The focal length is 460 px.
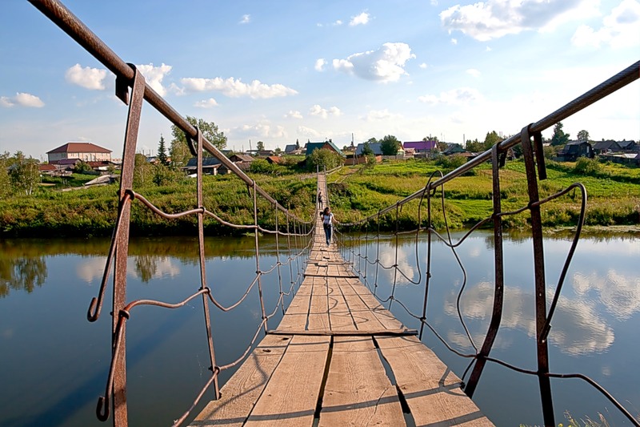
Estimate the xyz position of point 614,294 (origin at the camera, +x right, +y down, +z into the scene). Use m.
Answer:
(4.93, 1.36, 7.72)

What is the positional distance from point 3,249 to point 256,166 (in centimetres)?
1899

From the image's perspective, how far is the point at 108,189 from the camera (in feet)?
77.3

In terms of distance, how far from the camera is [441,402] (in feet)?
4.50

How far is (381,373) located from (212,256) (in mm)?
11131

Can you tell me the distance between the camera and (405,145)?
165 ft

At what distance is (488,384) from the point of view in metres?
5.03

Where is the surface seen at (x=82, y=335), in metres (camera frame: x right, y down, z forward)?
(-3.59, 1.84, 6.95)

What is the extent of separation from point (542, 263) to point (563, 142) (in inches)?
1776

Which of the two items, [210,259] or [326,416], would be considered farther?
[210,259]

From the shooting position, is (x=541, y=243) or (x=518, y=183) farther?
(x=518, y=183)

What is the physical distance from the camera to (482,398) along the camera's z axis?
4.77 meters

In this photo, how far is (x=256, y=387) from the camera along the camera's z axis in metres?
1.52

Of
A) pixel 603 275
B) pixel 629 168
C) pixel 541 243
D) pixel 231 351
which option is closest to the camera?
pixel 541 243

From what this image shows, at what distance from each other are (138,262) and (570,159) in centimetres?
2920

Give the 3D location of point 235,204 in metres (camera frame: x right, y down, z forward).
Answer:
(-3.30, -0.34, 17.98)

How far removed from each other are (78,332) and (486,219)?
7.23 m

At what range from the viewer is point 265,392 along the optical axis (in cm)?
149

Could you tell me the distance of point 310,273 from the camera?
453 cm

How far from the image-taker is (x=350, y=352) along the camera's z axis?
1.96m

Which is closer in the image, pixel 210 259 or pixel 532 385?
pixel 532 385

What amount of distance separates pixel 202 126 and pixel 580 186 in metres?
45.3

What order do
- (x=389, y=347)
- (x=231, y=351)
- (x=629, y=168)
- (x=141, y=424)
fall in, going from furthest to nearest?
(x=629, y=168) > (x=231, y=351) > (x=141, y=424) > (x=389, y=347)
